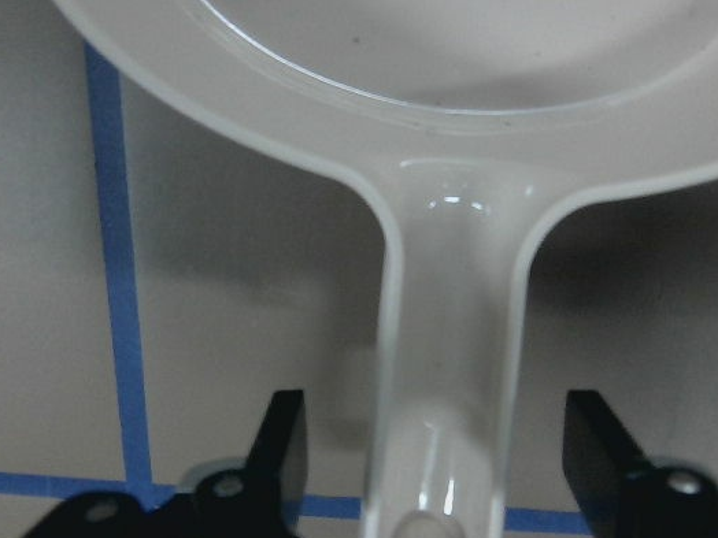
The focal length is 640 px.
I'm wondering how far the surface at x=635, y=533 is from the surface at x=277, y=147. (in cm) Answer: 11.4 cm
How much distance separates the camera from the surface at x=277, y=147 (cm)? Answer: 15.9 cm
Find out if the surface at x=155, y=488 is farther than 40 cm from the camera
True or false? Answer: false
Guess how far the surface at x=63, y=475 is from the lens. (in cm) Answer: 23.9 cm
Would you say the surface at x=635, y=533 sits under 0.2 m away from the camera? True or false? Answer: true
